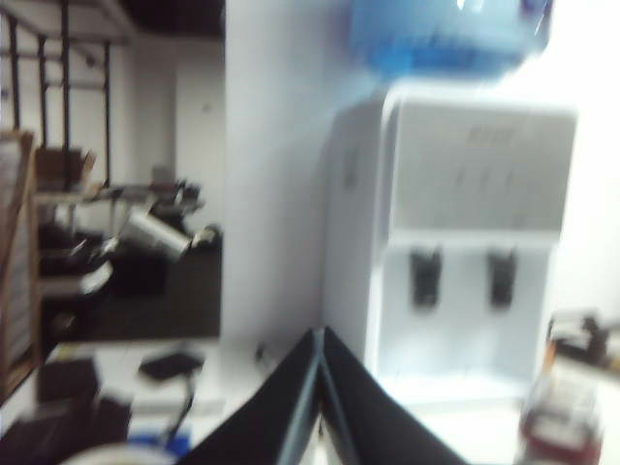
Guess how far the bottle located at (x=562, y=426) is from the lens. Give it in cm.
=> It's 33.9 centimeters away.
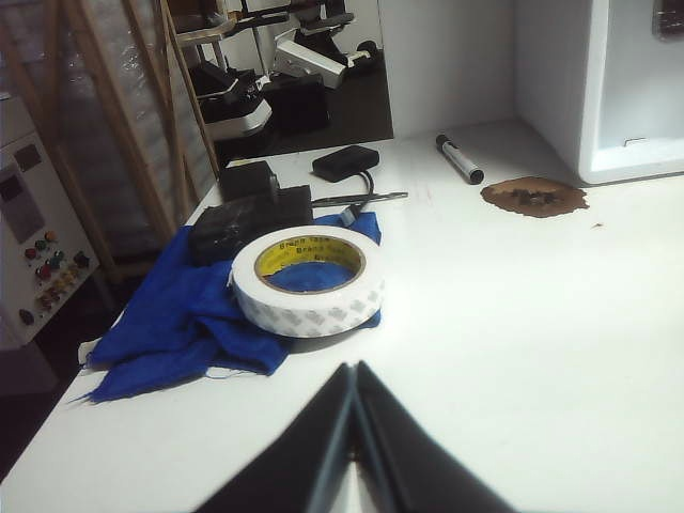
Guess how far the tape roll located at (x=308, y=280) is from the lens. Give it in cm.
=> It's 35.4 centimeters away.
